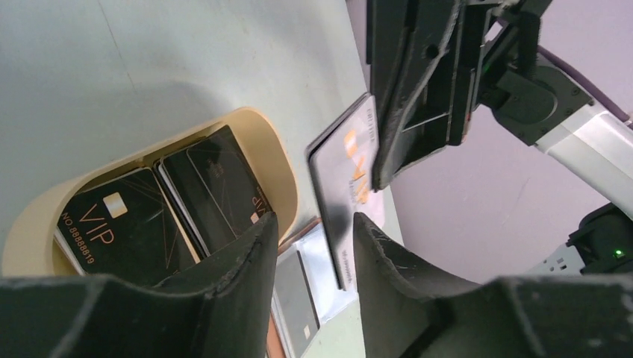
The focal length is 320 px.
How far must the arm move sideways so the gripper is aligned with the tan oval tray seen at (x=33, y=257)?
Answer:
10.2 centimeters left, roughly.
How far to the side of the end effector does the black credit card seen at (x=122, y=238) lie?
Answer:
9.5 centimeters left, more or less.
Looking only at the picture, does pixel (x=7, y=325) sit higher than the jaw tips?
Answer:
No.
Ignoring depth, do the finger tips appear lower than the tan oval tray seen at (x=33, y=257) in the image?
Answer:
No.
